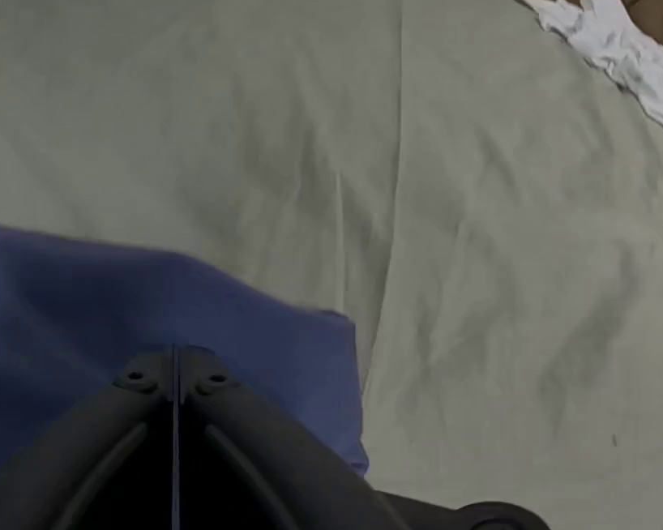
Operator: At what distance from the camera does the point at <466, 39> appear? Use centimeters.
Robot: 46 cm
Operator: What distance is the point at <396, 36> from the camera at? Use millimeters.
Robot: 431 mm
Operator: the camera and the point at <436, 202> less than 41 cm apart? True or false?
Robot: true
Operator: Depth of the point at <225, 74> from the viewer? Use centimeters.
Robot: 33 cm
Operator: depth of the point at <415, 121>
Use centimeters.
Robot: 33 cm
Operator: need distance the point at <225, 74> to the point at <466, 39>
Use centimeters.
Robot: 29 cm
